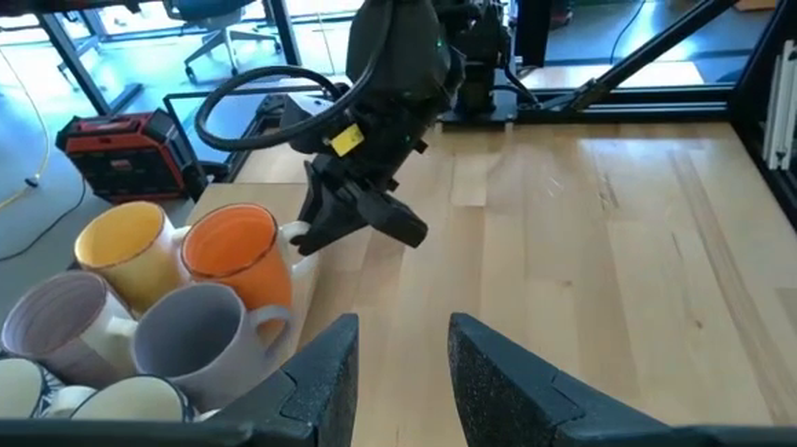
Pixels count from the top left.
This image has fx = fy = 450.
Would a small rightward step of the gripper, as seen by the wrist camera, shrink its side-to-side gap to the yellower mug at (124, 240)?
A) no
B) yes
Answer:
A) no
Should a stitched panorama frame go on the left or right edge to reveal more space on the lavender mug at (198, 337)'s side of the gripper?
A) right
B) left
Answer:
B) left
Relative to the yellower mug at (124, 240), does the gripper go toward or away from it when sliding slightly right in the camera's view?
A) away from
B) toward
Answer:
A) away from
